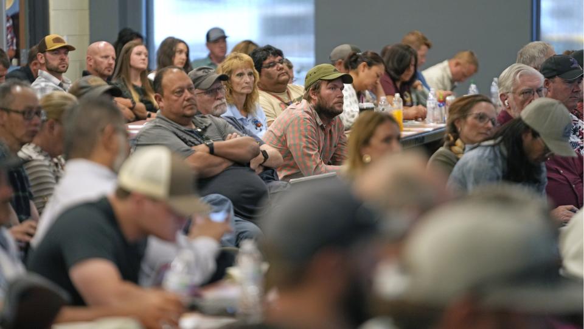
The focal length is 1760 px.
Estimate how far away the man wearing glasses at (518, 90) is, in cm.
1005.5
